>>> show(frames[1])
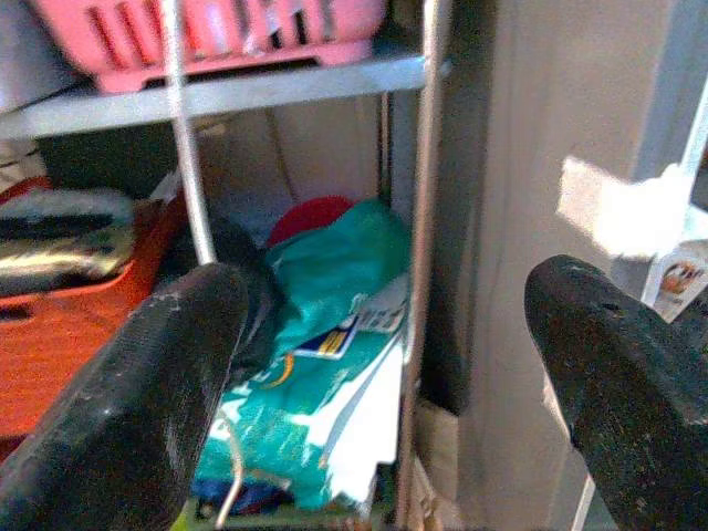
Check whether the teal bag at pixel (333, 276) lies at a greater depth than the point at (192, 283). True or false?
True

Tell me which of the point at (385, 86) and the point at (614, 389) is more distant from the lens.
point at (385, 86)

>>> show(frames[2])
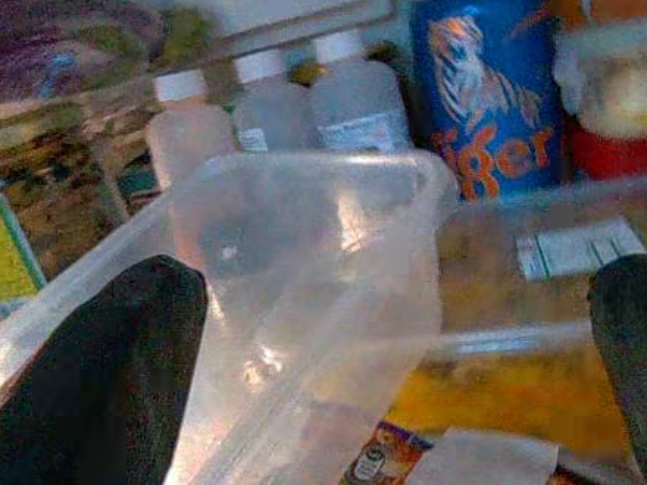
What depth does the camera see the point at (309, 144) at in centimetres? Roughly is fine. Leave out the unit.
30

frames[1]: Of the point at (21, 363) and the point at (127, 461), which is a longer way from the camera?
point at (21, 363)

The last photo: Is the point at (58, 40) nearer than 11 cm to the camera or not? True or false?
False

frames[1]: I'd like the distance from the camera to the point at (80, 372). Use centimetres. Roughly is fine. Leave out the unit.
6

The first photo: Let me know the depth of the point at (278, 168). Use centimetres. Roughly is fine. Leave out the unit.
70

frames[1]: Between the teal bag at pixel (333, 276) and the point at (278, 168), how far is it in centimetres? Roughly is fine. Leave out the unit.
24

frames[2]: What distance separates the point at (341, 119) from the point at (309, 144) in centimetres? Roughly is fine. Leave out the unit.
2

